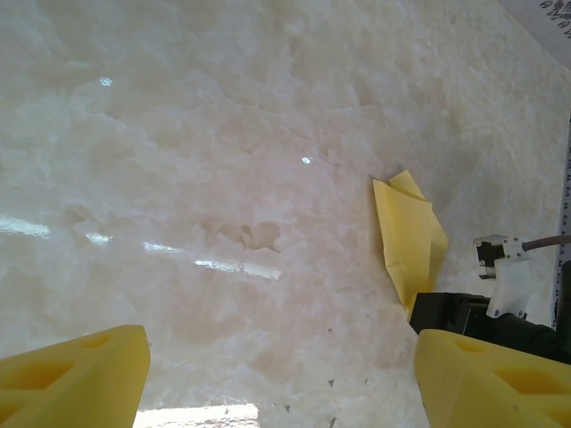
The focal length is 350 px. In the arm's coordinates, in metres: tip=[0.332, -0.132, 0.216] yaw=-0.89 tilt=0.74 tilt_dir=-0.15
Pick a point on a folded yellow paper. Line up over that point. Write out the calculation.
Folded yellow paper: at (410, 234)
Where the gripper would land: (131, 265)
Gap right in the picture ≈ 0.291 m
Gap up in the picture ≈ 0.021 m
Picture right, in the arm's axes = (cos(yaw), sin(yaw)) = (cos(-0.89), sin(-0.89)) = (0.629, -0.777)
Picture up, in the arm's axes = (-sin(yaw), cos(yaw)) = (0.777, 0.629)
Move = gap right · picture right + gap up · picture up = 0.291 · (0.629, -0.777) + 0.021 · (0.777, 0.629) = (0.199, -0.213) m
Target = tip + move = (0.332, -0.132) + (0.199, -0.213) = (0.531, -0.345) m
Distance to move = √(0.199² + (-0.213)²) = 0.291 m
Lined up before the move (within 0.02 m)? 0.291 ≥ 0.02, so no
